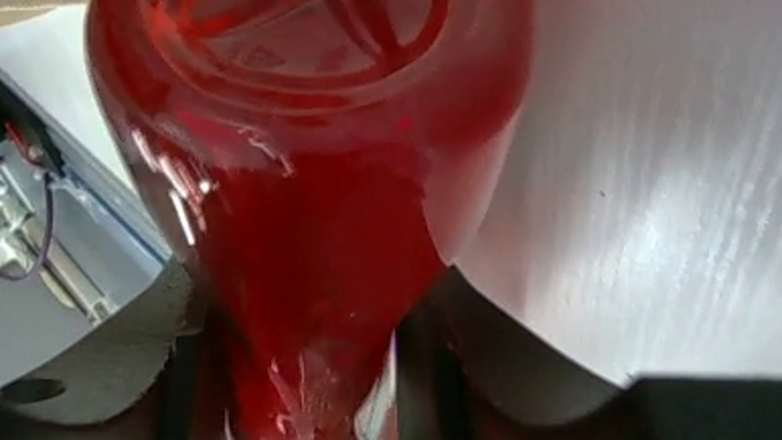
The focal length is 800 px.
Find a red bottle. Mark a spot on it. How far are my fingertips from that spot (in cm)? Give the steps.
Where the fingertips would meet: pixel (316, 236), depth ≈ 14.9 cm
Red bottle: pixel (319, 43), depth ≈ 9.1 cm
Ahead = object depth − fingertip depth = 9.1 − 14.9 = -5.8 cm
Right of the fingertips ≈ 0.1 cm
Down from the fingertips ≈ -2.9 cm
Total distance = √(ahead² + right² + down²) = √((-5.8)² + 0.1² + (-2.9)²) = 6.5 cm
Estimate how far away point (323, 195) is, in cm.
8.5
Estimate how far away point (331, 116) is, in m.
0.08
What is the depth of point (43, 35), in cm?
43.5
